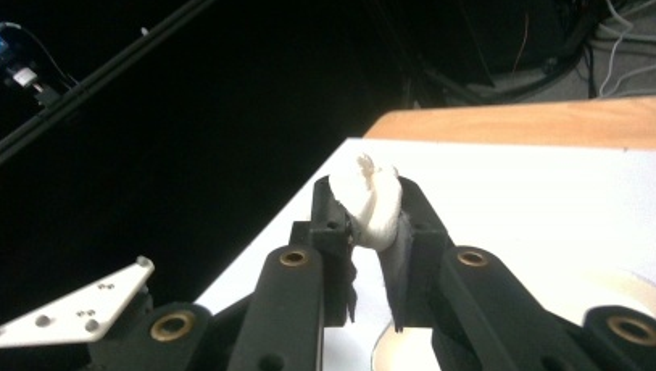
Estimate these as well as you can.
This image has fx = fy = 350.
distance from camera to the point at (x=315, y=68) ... 127.6 cm.
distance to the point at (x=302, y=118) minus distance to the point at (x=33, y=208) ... 35.8 cm.
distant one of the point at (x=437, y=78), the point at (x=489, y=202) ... The point at (x=437, y=78).
